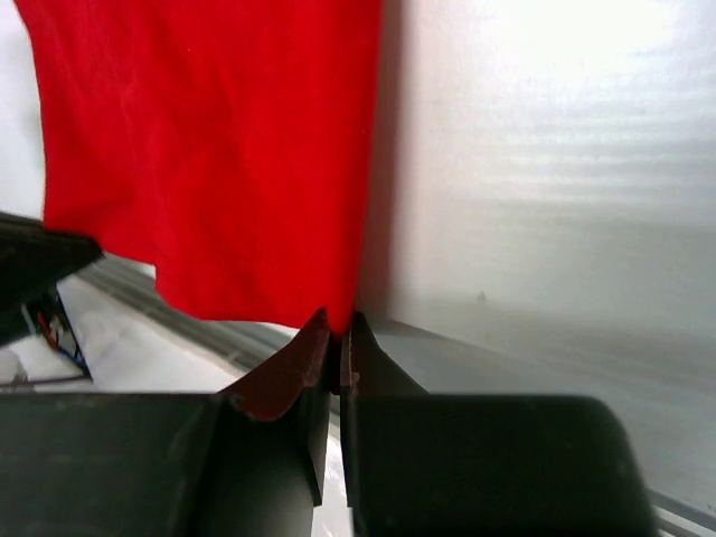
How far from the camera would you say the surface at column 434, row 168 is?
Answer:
0.111 m
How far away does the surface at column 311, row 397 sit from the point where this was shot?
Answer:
0.085 m
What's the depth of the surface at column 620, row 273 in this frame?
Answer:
0.093 m
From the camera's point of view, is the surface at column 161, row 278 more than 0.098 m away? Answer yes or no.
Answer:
yes
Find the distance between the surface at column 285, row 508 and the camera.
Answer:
0.069 m
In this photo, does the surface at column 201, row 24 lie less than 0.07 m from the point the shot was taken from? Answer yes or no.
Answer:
no
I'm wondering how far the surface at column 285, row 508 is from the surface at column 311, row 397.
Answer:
0.021 m
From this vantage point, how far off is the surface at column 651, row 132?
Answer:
0.080 m
